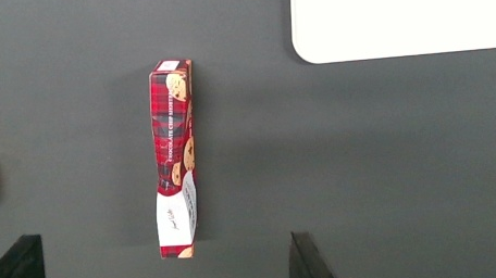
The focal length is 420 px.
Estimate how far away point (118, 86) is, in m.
0.56
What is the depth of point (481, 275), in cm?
62.0
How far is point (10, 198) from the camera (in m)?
0.59
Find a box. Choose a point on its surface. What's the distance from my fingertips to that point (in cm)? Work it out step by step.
Where the fingertips would meet: at (163, 235), depth ≈ 16.3 cm
Box: at (175, 158), depth ≈ 48.0 cm
Forward = object depth - fingertip depth = 48.0 - 16.3 = 31.7 cm
Right of the fingertips ≈ -0.9 cm
Down from the fingertips ≈ 1.3 cm
Distance = √(forward² + right² + down²) = √(31.7² + (-0.9)² + 1.3²) = 31.7 cm
